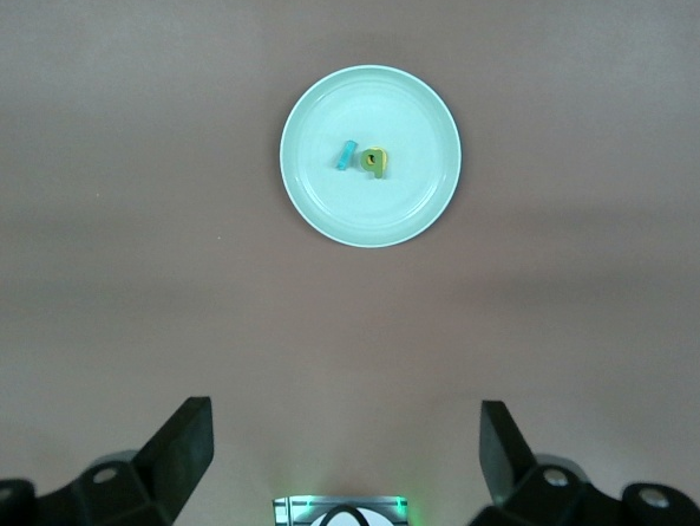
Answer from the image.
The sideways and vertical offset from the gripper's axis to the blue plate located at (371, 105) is 0.00 m to the right and 0.17 m up.
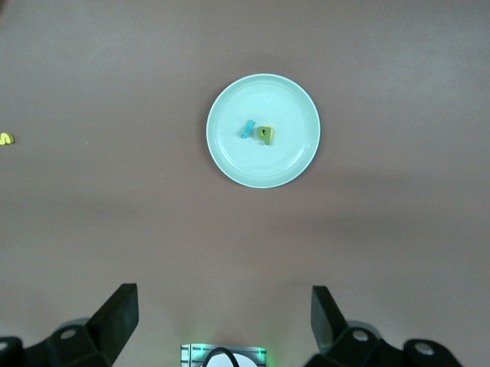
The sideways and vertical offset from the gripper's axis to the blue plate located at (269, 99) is 0.05 m to the right and 0.17 m up.
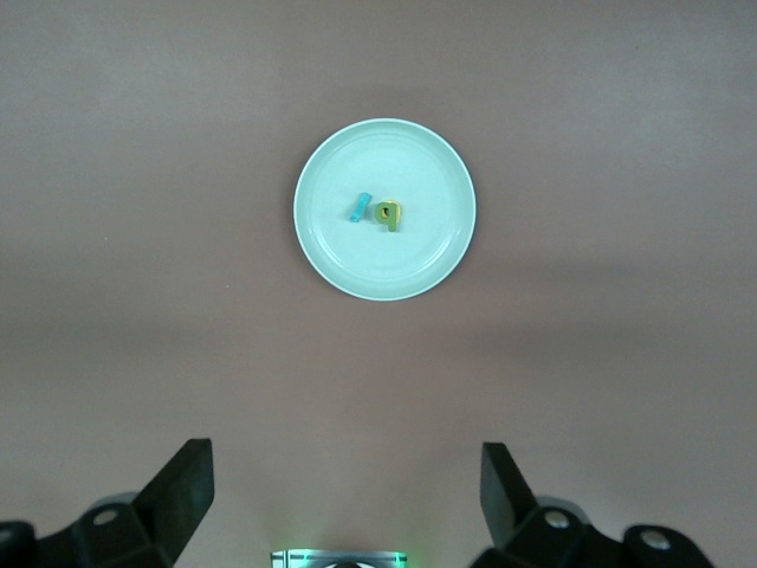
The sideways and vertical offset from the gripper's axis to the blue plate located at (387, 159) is 0.02 m to the right and 0.16 m up.
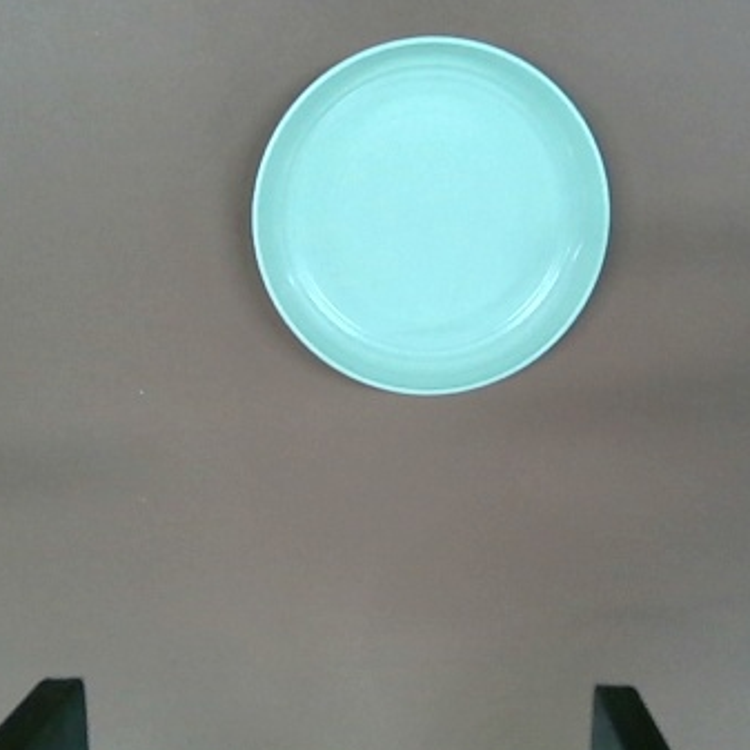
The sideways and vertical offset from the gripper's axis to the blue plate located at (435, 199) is 0.03 m to the right and 0.13 m up.
